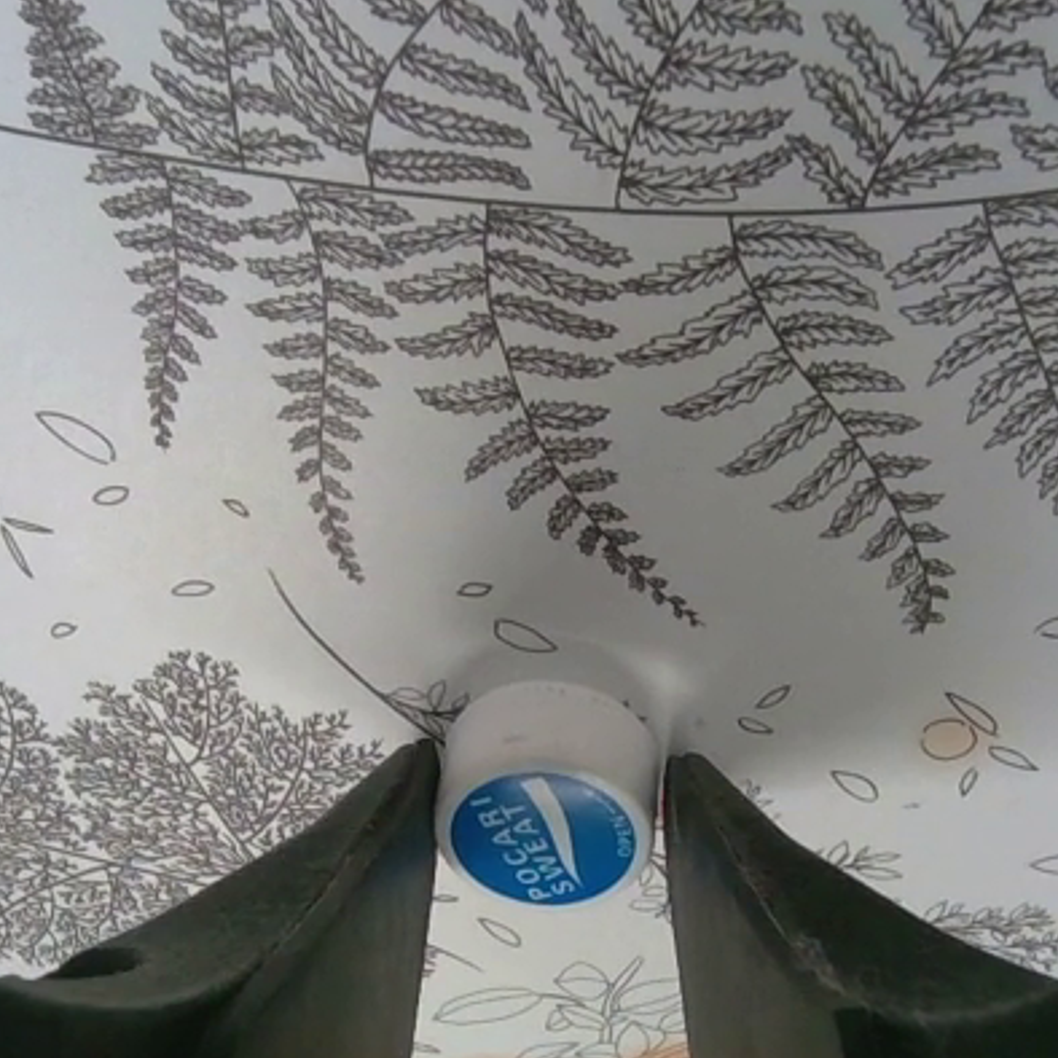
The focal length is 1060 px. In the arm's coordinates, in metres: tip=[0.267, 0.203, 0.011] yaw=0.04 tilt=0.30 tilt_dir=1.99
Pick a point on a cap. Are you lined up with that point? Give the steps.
Cap: at (546, 796)
Spot straight below the gripper: (546, 770)
Error right in the image ≈ 0.001 m
Error up in the image ≈ 0.009 m (as if seen from straight overhead; perspective puts the point's pixel below the landing spot)
Image right, in the arm's axes = (cos(yaw), sin(yaw)) = (cos(0.04), sin(0.04)) = (0.999, 0.040)
Image up, in the arm's axes = (-sin(yaw), cos(yaw)) = (-0.040, 0.999)
Move = error right · image right + error up · image up = 0.001 · (0.999, 0.040) + 0.009 · (-0.040, 0.999) = (0.001, 0.009) m
New position = tip + move = (0.267, 0.203) + (0.001, 0.009) = (0.268, 0.212) m
Length of the move = √(0.001² + 0.009²) = 0.009 m
Lined up (within 0.02 m)? 0.009 < 0.02, so yes
